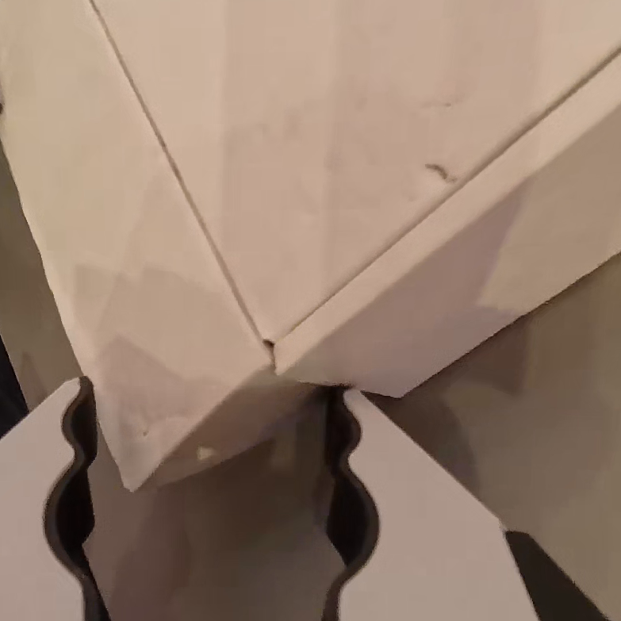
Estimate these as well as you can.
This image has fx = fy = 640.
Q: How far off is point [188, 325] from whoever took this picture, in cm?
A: It's 13.0 centimeters away.
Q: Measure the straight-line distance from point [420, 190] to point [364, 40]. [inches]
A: ~1.1 inches
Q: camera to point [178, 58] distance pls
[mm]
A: 143 millimeters or so.
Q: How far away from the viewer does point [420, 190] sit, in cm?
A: Depth: 10.6 centimeters.
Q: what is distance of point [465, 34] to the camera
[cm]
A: The camera is 10.6 centimeters from point [465, 34].
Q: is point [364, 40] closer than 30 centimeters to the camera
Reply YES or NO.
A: YES
